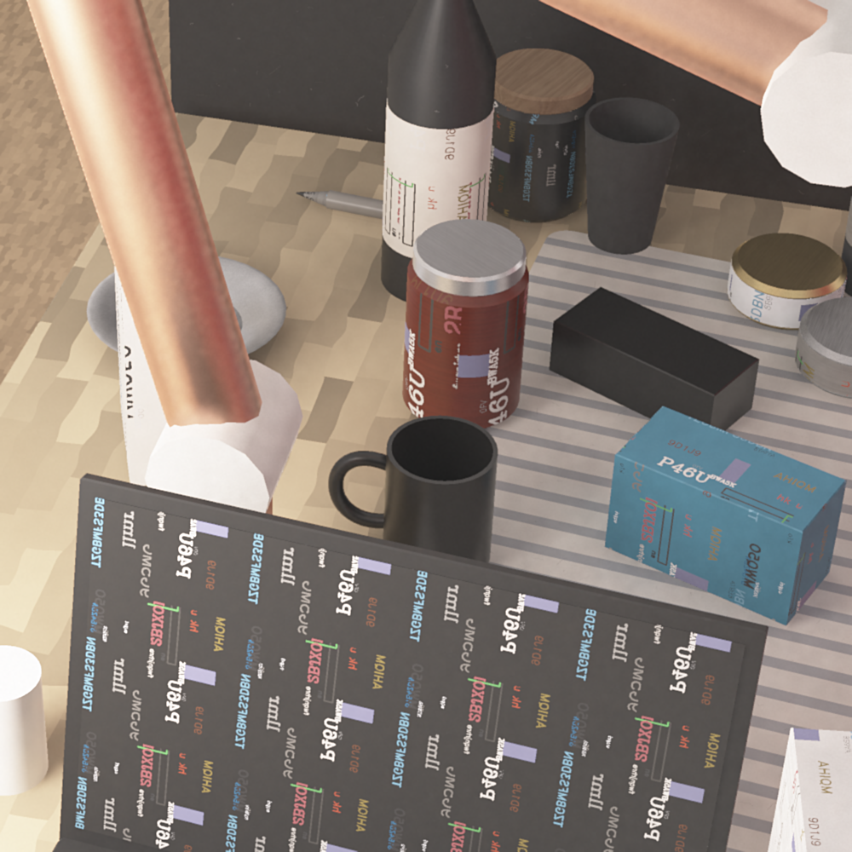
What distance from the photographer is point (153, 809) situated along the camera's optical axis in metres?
1.293

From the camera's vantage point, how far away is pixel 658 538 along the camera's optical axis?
1516mm

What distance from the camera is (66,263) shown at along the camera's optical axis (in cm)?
331.3

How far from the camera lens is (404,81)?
165.9cm

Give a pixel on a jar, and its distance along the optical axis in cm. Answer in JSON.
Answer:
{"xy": [465, 322], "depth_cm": 157.6}

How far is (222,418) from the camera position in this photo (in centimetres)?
132.0

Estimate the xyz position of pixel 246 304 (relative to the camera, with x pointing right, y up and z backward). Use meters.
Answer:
(-0.130, 0.088, -1.740)

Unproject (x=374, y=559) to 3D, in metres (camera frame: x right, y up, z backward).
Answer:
(-0.026, -0.067, -1.201)

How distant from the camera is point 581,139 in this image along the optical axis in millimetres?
1822

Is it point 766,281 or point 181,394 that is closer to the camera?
point 181,394

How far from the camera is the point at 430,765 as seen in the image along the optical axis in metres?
1.236

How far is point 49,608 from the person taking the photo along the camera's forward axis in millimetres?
1482

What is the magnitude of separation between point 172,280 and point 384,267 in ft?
1.681

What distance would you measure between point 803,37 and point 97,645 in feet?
1.580

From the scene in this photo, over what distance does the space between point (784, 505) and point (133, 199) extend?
1.524 ft

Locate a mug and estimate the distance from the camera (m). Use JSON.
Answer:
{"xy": [425, 501], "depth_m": 1.468}

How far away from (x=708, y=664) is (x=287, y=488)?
480mm

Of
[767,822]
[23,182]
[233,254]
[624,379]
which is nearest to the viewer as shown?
[767,822]

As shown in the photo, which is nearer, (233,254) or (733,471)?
(733,471)
